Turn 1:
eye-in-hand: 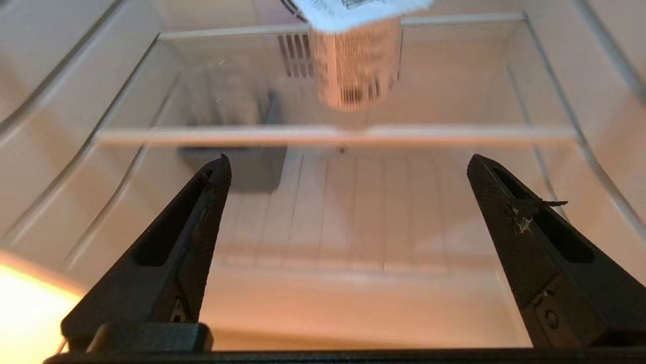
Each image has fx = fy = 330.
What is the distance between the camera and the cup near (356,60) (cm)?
18.4

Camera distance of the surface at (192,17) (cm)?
29.2

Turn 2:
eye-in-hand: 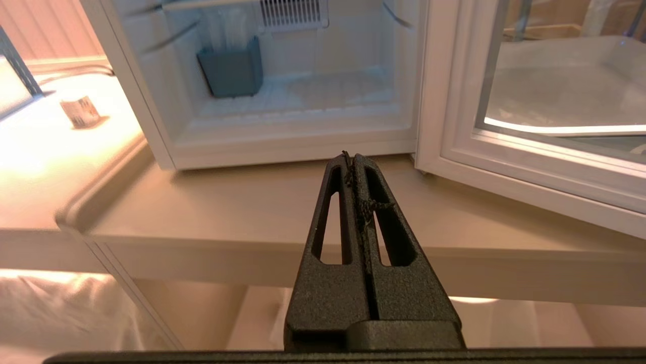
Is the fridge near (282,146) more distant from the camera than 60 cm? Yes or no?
No.

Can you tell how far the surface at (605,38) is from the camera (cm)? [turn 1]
14.8

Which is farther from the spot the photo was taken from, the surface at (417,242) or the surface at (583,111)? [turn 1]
surface at (417,242)

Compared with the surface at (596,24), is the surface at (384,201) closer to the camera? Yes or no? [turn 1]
No.

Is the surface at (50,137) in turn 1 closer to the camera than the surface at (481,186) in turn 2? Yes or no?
Yes.

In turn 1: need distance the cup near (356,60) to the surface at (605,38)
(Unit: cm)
11.5

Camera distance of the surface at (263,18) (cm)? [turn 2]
54.2

